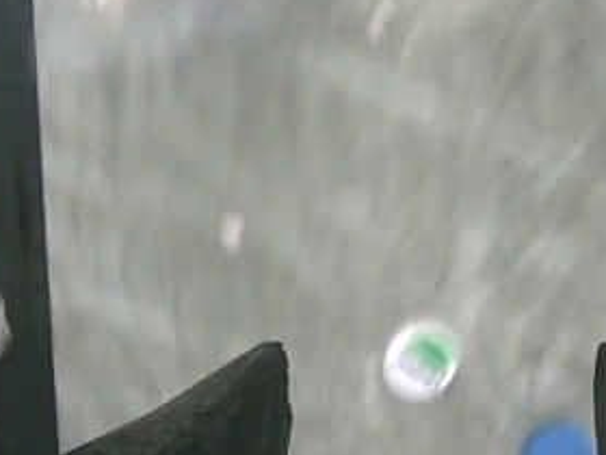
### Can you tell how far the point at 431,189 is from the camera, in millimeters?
359 mm

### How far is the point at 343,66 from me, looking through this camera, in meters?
0.355 m

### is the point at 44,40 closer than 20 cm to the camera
no

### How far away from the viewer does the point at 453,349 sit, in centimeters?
36.6 cm

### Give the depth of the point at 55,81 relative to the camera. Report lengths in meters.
0.359 m

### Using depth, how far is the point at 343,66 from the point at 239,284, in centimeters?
10.0 cm

